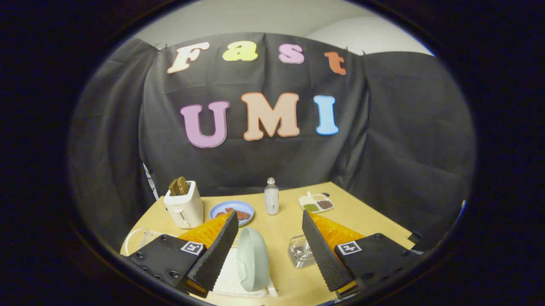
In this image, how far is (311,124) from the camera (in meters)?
0.961

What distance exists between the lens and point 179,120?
65.5 cm

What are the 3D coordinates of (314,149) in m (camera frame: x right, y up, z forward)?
(0.289, 0.077, 1.011)

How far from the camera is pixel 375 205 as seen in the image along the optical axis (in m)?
0.984

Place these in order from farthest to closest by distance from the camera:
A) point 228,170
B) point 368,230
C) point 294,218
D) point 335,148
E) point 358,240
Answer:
point 335,148 → point 228,170 → point 294,218 → point 368,230 → point 358,240

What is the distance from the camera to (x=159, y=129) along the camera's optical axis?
0.605 m

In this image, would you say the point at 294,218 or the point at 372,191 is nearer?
the point at 294,218

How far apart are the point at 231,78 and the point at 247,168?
2.215ft

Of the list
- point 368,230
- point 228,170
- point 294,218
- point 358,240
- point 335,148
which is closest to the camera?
point 358,240

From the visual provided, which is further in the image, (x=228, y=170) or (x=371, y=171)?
(x=371, y=171)

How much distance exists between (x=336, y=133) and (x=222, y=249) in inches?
45.16

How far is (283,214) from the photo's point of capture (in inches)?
23.77

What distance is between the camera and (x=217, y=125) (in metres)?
0.753

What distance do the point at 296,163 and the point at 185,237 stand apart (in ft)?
3.126

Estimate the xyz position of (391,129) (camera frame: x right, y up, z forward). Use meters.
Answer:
(1.001, 0.285, 0.858)

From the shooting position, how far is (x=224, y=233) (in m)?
0.090

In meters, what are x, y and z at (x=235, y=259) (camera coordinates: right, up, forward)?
(-0.121, -0.348, 0.300)

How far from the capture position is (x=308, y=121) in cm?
94.7

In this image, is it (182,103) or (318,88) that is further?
(318,88)

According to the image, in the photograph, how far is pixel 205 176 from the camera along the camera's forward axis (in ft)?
2.737

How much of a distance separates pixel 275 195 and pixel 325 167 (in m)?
0.594

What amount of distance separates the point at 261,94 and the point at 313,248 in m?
0.885

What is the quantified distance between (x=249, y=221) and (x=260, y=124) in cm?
64.0
